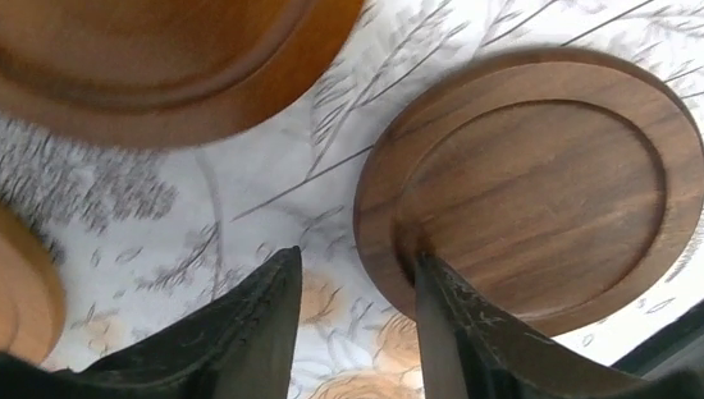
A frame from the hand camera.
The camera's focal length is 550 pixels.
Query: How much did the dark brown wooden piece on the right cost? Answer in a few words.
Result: Can't tell from the photo.
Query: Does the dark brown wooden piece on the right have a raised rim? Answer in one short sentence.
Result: Yes, it has a raised rim around its edge.
Query: What distance is there between the spot at x=250, y=131 and the dark coaster near x=530, y=188?
Result: The Euclidean distance from the spot at x=250, y=131 to the dark coaster near x=530, y=188 measures 0.071 meters.
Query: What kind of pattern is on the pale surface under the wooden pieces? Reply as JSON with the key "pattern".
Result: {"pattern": "plants and flowers"}
Query: What depth would a depth sensor at the camera report for the dark coaster near x=530, y=188?
Result: The depth at the dark coaster near x=530, y=188 is 0.137 meters.
